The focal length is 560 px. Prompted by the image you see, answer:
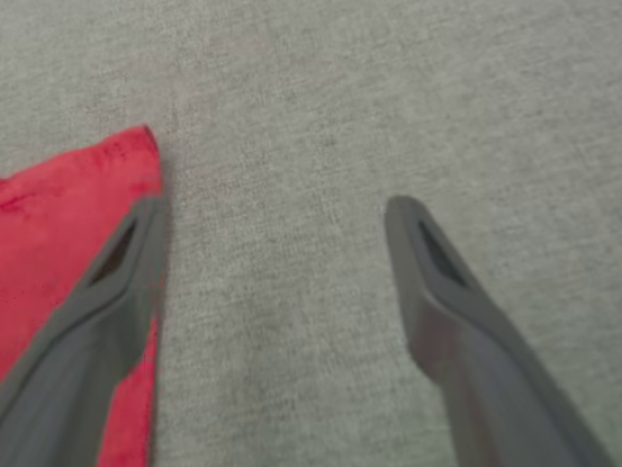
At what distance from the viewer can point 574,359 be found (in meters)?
0.122

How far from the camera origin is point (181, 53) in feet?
0.612

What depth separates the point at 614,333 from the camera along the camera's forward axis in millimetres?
123

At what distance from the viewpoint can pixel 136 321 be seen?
0.085 meters

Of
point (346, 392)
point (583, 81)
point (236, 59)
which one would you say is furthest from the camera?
point (236, 59)

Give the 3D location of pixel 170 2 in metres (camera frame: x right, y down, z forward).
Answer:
(-0.055, -0.091, 0.205)

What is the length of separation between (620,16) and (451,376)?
0.138 meters

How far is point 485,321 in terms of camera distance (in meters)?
0.078

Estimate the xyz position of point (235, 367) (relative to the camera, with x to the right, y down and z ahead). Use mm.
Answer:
(-18, 31, 131)

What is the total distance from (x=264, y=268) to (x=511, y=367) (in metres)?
0.078

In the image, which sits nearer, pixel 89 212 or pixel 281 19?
pixel 89 212

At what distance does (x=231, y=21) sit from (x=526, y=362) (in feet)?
0.523

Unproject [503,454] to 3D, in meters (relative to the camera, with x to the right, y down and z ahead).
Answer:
(0.021, 0.024, 0.065)

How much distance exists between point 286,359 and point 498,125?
83mm

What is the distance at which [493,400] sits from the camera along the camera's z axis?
0.229 ft

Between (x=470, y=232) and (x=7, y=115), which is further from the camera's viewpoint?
(x=7, y=115)

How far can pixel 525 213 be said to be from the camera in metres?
0.138

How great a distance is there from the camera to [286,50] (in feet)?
0.581

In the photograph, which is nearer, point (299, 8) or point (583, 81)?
point (583, 81)

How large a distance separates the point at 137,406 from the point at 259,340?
32 mm

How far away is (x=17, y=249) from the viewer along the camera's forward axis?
15.2 cm

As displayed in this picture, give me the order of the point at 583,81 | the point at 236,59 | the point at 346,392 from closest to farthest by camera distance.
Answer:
the point at 346,392 < the point at 583,81 < the point at 236,59
